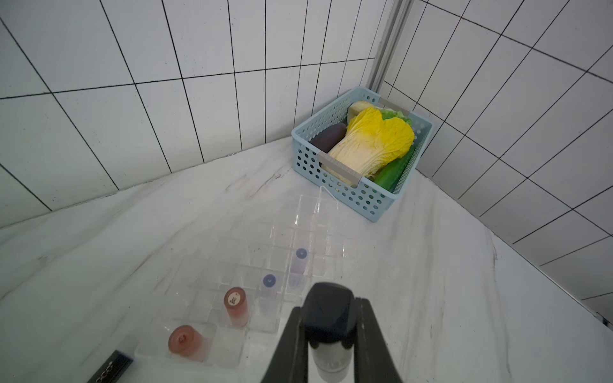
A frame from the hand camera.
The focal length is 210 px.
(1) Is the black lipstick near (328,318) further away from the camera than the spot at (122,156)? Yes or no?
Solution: no
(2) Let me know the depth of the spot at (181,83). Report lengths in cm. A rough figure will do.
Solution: 32 cm
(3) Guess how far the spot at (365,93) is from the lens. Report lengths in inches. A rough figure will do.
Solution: 21 in
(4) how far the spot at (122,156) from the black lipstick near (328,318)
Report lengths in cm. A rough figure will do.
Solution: 39 cm
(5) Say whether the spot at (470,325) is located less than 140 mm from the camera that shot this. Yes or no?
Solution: no
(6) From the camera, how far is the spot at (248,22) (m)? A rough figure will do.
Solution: 0.32 m
